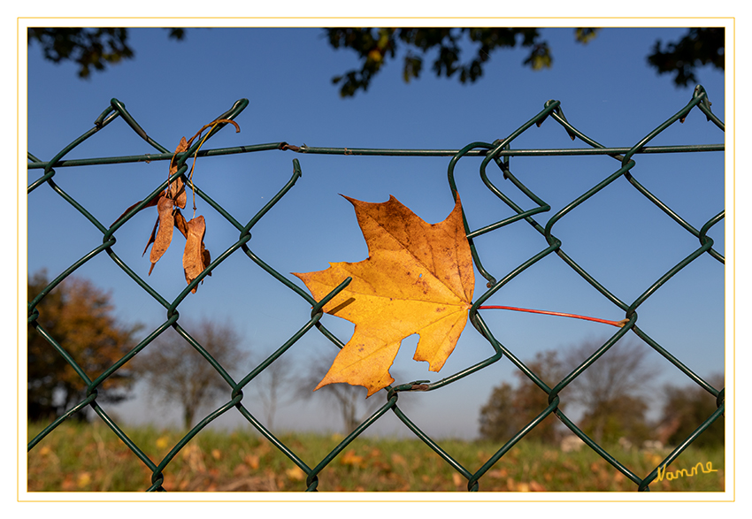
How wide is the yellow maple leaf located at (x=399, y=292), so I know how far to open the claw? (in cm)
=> 11.0 cm
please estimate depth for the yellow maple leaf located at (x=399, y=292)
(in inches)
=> 11.6 in
